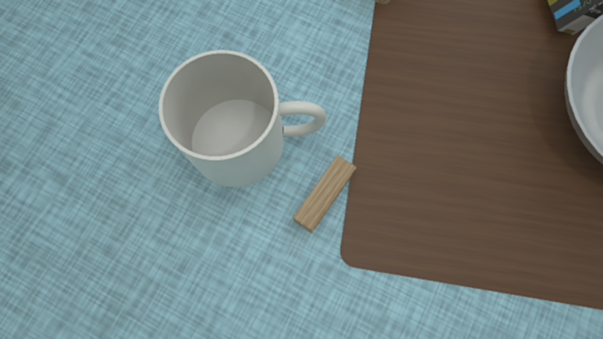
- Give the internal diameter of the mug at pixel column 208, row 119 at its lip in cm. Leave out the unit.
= 8.2
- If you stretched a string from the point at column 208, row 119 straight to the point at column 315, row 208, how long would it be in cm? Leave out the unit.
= 13.1
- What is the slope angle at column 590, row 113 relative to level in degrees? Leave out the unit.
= 7
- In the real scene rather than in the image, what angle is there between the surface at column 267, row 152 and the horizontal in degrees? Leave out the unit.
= 90
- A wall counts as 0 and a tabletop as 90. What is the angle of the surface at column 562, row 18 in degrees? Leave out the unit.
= 28
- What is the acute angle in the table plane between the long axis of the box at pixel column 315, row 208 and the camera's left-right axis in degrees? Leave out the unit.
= 55
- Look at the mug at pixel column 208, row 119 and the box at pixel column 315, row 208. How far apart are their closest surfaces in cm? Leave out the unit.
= 2.7
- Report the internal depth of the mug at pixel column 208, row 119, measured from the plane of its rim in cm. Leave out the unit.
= 8.0
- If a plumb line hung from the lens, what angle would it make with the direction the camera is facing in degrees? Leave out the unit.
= 16
